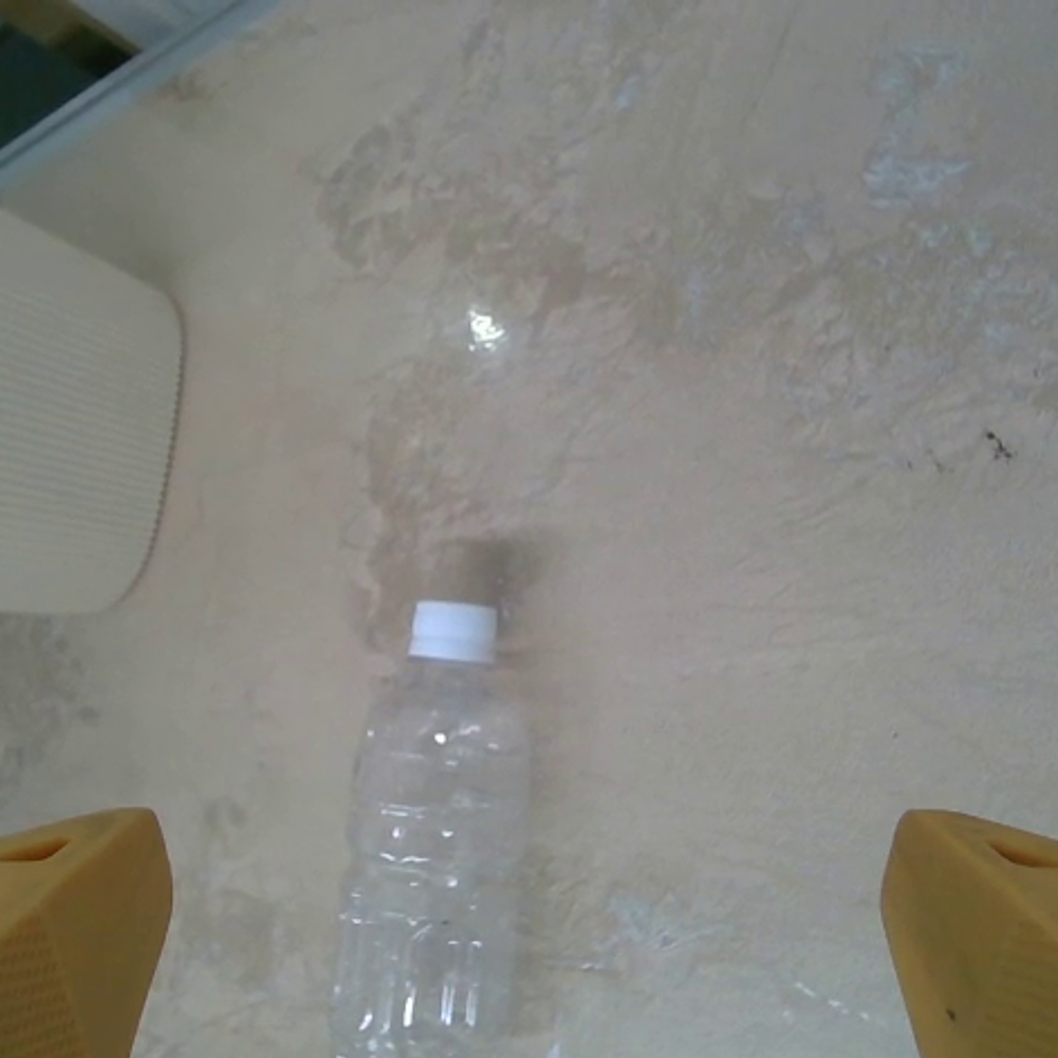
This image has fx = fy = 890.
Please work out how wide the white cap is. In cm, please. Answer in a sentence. From the image, the width of the white cap is estimated at 2.0 centimeters.
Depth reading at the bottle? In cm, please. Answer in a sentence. The distance from the camera to the bottle is 30.1 centimeters.
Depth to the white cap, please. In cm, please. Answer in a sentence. The white cap lies at roughly 31.1 centimeters from the camera.
